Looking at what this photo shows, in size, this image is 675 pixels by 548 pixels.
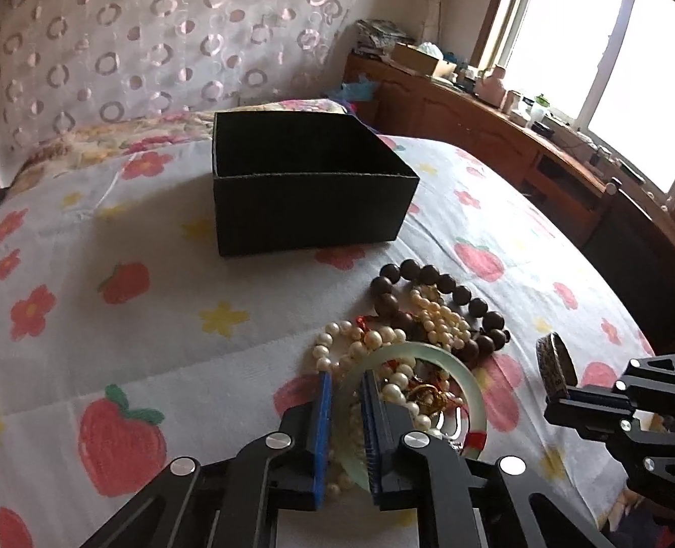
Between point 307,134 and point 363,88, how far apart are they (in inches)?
67.47

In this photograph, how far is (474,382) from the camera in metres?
0.128

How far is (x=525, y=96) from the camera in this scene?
1.300 metres

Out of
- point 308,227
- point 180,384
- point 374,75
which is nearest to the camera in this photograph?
point 180,384

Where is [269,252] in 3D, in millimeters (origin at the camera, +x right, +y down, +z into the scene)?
(-44, -14, 197)

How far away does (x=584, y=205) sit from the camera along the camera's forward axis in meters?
0.938

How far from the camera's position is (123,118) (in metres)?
1.375

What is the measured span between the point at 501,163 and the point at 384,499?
1.475 metres

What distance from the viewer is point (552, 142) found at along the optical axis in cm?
120.7

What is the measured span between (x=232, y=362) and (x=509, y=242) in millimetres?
272

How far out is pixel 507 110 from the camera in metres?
1.286

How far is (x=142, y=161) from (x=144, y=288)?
18.5 cm

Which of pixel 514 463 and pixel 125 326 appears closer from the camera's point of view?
pixel 514 463

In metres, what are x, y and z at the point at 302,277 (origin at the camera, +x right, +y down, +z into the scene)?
(-0.021, 0.002, 0.189)

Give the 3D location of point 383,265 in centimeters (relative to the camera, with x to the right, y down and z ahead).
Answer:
(2.9, -0.5, 19.2)

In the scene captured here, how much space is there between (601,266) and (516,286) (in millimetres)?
653

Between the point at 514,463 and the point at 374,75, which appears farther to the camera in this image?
the point at 374,75

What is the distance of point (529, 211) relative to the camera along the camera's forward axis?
353mm

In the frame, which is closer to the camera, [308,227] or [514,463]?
[514,463]

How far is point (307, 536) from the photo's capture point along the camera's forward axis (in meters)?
0.091

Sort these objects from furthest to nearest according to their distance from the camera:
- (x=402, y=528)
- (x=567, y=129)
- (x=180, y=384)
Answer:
(x=567, y=129) > (x=180, y=384) > (x=402, y=528)

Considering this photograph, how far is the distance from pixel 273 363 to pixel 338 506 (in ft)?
0.244

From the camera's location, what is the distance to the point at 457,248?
245 millimetres
